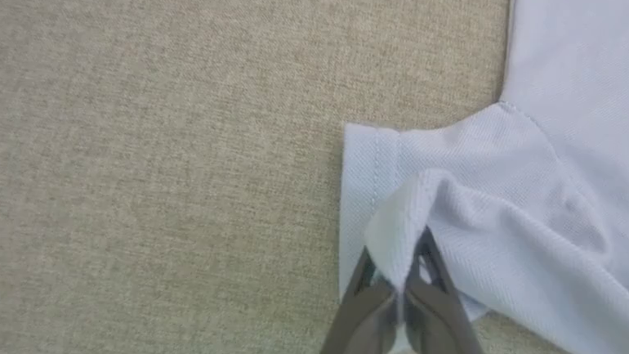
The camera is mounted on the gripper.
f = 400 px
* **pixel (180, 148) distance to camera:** 14.6 cm
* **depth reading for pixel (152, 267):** 13.6 cm
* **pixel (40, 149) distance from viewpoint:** 14.5 cm
